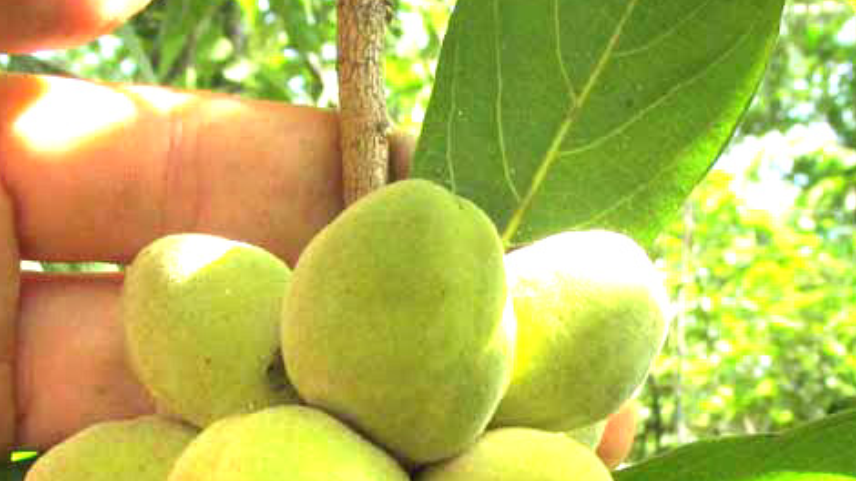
Seen from the camera, which is farther off, the spot at [591, 15] or the green fruit at [403, 321]?
=> spot at [591, 15]
Is it the case that the spot at [277, 201] is closer to the camera than the spot at [387, 374]?
=> No.
Depth to the spot at [676, 44], please. I need it in cm.
=> 23
Compute the norm of the vector from the spot at [591, 15] to the green fruit at [403, 321]. I need it in cm.
=> 6
Determine the distance from the spot at [277, 201] to the spot at [676, 44]. I need it in cm.
=> 7
